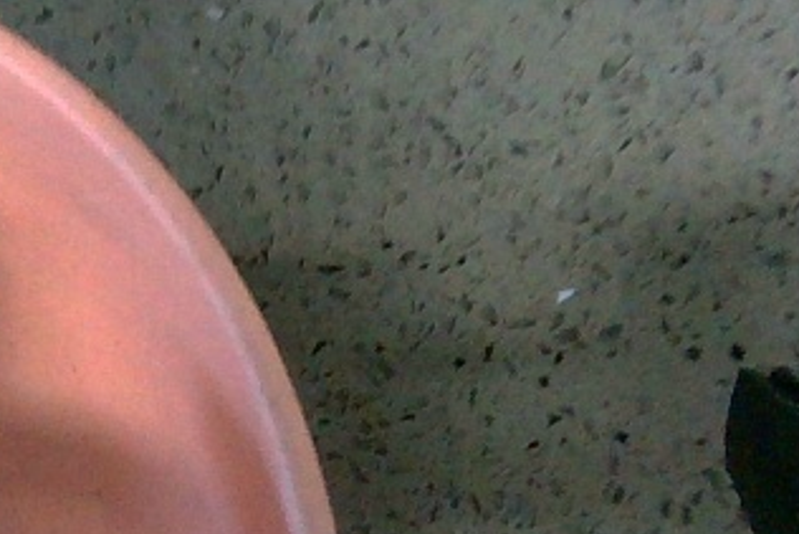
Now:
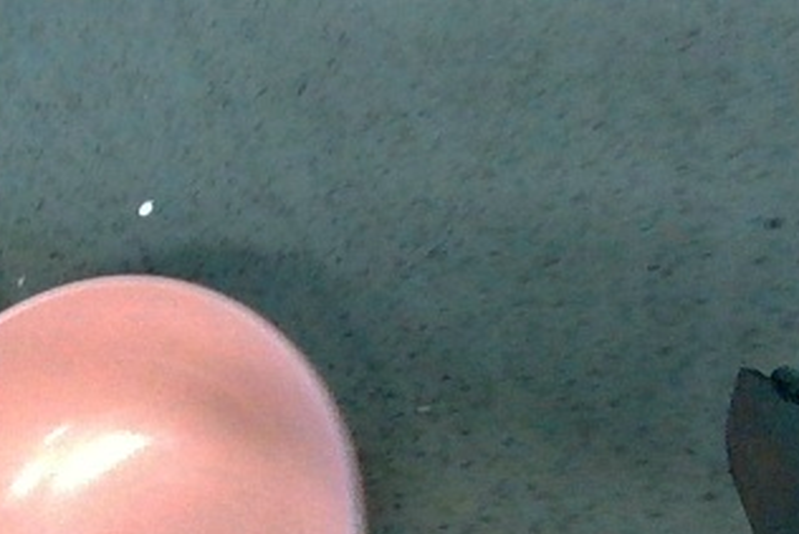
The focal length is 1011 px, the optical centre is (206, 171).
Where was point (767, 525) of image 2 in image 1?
on the gripper
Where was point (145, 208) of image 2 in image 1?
out of view
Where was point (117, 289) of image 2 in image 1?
out of view
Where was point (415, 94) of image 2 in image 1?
out of view
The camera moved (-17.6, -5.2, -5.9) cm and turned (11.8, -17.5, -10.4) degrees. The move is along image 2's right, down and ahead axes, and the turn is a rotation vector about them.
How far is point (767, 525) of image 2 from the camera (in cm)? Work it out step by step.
Match in image 1: it moves with the camera, so can't triangulate
Estimated depth ≈ 9.4 cm
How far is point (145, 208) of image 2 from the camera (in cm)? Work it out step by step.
Match in image 1: out of view, so can't triangulate
Estimated depth ≈ 35.0 cm
